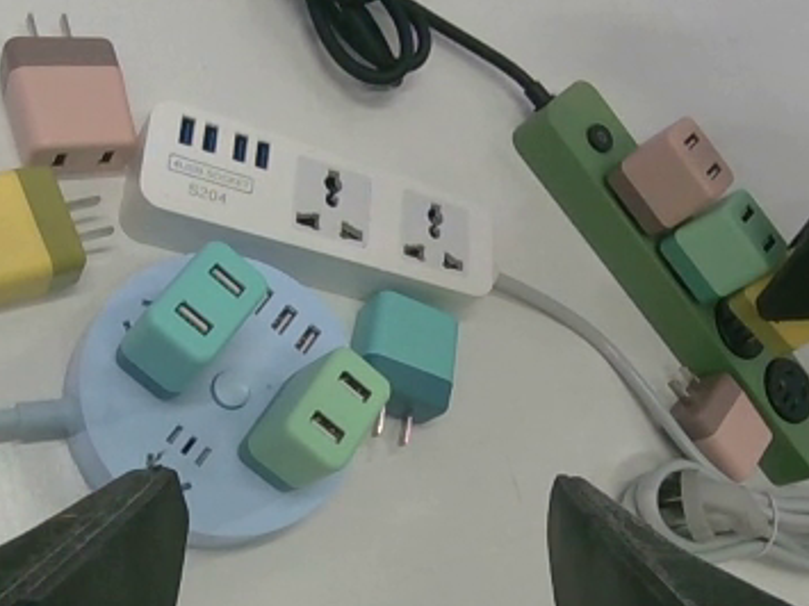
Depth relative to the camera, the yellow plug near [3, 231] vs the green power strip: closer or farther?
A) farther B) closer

B)

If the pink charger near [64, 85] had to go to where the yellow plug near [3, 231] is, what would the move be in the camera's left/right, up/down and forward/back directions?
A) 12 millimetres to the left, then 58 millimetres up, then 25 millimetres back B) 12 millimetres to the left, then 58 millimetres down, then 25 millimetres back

B)

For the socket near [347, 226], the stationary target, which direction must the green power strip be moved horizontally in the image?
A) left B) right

A)

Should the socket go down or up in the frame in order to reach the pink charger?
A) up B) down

A)

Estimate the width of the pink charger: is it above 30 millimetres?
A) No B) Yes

B)

